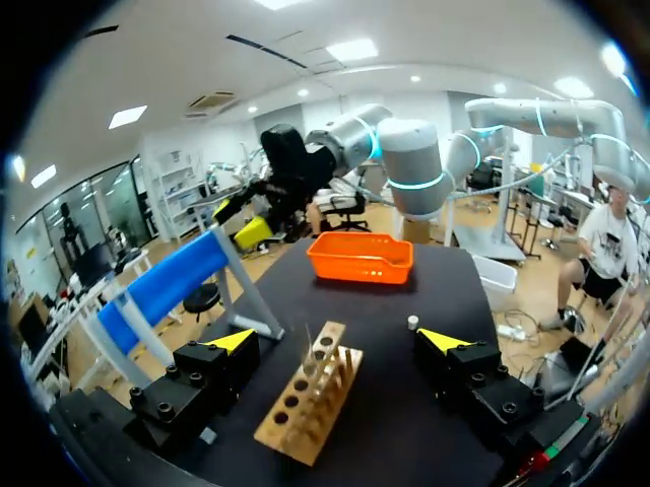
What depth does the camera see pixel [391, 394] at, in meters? 0.305 meters
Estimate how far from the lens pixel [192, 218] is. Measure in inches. 150.5 inches
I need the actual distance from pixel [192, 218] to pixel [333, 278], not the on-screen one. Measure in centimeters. 446.8 centimeters
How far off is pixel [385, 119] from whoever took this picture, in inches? 13.0 inches
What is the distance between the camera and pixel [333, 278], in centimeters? 63.7 centimeters
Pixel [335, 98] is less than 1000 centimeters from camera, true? yes
